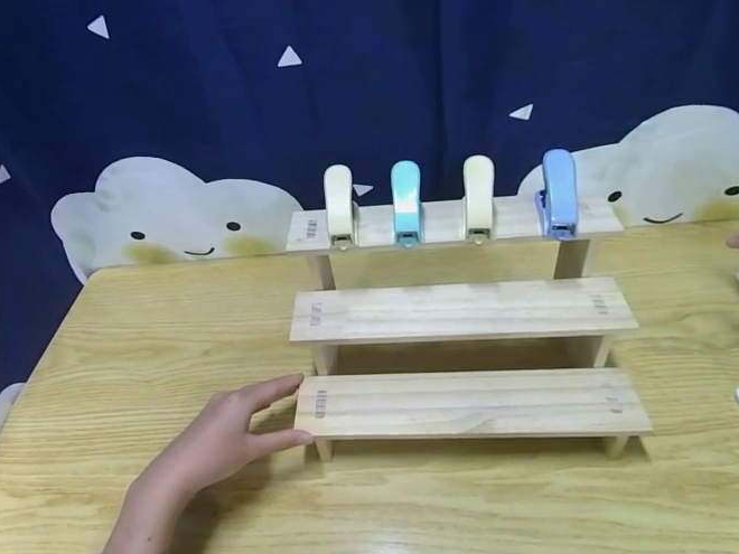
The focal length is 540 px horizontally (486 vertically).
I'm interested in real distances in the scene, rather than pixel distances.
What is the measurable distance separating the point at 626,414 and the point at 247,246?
485 mm

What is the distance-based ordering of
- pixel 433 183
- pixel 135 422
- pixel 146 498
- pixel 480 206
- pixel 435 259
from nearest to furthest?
1. pixel 146 498
2. pixel 480 206
3. pixel 135 422
4. pixel 433 183
5. pixel 435 259

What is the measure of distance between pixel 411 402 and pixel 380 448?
0.204ft

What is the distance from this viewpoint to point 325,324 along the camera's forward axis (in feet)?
1.603

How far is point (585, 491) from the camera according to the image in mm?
474

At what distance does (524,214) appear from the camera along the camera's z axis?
0.497 meters

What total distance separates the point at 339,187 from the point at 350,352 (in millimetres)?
221

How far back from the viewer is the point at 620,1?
1.587 ft

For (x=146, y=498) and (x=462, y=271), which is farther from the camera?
(x=462, y=271)

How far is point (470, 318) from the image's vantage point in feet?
1.574

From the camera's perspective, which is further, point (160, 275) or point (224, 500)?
point (160, 275)

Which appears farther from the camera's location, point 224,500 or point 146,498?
point 224,500

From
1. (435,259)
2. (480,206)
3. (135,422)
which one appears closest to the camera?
(480,206)

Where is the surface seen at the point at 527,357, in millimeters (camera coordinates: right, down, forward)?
(162, 91, 575)

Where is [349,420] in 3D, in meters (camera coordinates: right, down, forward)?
(-0.018, 0.139, 0.481)

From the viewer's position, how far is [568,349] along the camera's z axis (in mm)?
585

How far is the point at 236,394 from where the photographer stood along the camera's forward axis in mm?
450

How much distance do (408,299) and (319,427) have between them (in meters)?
0.148

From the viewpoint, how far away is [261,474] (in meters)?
0.506

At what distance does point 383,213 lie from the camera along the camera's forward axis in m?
0.508

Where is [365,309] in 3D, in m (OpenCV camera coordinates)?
(-0.004, 0.032, 0.493)

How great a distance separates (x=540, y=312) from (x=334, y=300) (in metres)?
0.183

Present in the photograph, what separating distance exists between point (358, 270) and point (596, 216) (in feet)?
1.063
